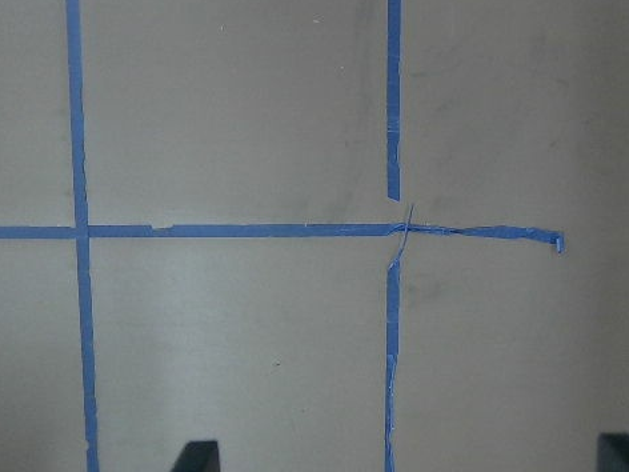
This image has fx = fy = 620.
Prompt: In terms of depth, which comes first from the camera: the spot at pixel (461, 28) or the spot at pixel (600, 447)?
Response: The spot at pixel (600, 447)

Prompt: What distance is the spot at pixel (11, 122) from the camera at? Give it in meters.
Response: About 0.489 meters

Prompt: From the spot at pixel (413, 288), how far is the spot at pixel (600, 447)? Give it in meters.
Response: About 0.349 meters

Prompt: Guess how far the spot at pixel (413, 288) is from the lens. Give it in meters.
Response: About 0.490 meters

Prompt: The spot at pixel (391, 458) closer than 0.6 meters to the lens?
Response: Yes

